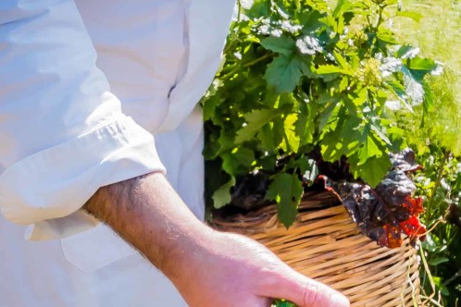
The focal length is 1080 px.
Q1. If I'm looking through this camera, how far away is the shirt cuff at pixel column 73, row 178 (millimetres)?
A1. Maybe 937 millimetres.

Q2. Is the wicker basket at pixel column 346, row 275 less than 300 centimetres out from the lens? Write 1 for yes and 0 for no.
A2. 1

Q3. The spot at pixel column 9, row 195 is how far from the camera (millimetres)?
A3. 949 millimetres.

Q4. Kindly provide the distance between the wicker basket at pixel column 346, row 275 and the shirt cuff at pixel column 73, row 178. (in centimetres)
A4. Approximately 52.8 centimetres.

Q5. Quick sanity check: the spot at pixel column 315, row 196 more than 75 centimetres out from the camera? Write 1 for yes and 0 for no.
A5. 1

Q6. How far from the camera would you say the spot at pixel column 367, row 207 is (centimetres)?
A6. 133.6 centimetres from the camera.

